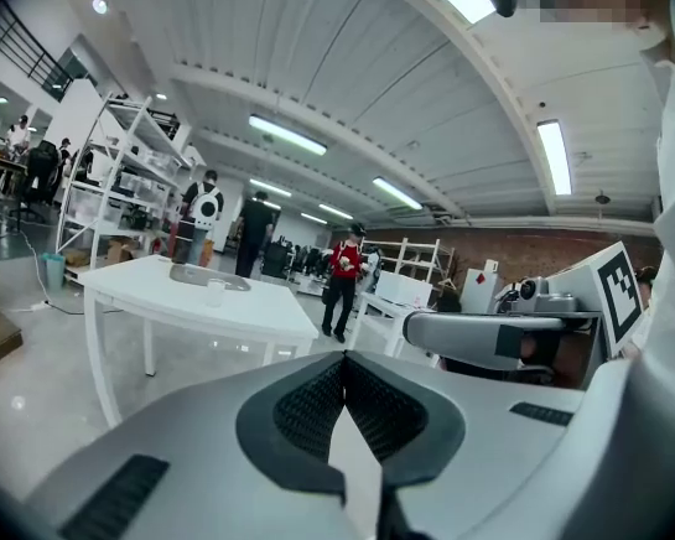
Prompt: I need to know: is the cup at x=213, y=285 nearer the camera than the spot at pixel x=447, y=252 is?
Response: Yes.

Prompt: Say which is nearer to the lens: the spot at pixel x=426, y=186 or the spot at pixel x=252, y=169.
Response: spot at pixel x=426, y=186

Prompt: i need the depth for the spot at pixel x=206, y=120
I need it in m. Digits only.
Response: 2.70

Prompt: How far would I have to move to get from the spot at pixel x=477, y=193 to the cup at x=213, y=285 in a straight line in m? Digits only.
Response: 4.06

